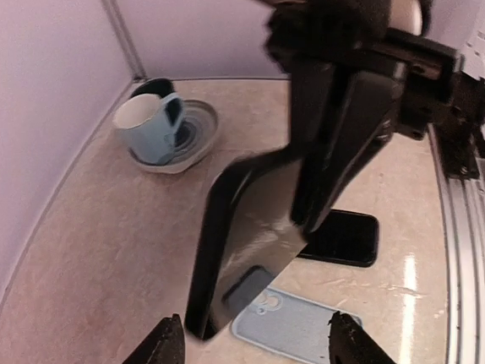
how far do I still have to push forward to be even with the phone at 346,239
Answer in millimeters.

247 millimeters

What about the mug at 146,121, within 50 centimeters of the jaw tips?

yes

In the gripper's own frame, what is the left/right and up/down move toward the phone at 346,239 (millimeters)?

126 millimeters to the right / 149 millimeters down

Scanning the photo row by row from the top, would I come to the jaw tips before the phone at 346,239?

no

